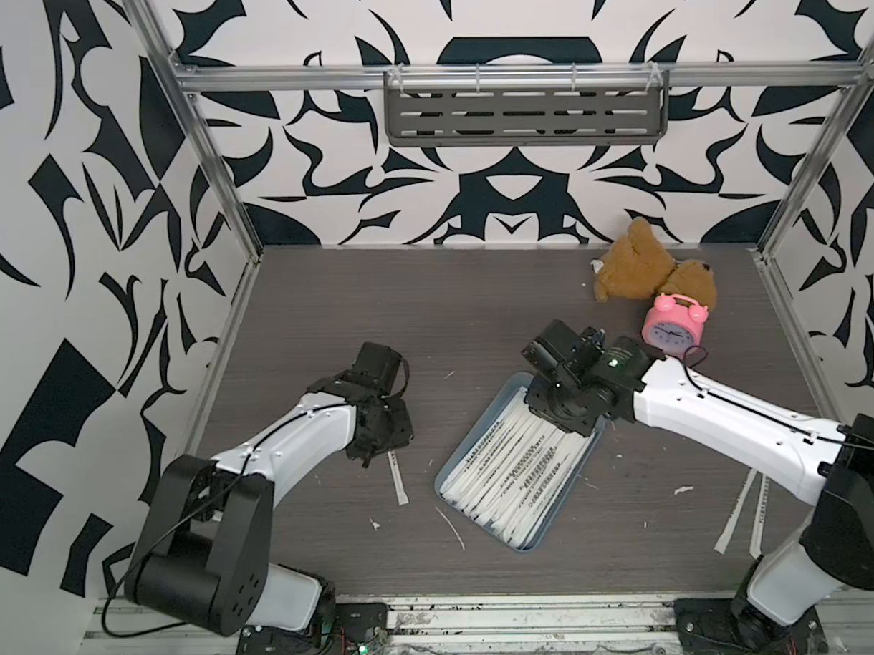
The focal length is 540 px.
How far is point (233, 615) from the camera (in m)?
0.447
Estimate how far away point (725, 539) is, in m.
0.842
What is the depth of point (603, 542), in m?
0.837
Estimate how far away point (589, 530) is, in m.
0.851
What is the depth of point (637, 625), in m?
0.772
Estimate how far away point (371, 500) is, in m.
0.877
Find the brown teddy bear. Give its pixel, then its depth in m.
(640, 265), 1.079 m
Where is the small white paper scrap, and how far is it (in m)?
(453, 527), 0.850 m
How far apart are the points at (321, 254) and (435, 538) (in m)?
0.711
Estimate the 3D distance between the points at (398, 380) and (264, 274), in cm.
58.6
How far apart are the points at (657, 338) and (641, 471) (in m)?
0.264
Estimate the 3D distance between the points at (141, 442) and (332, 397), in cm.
49.0
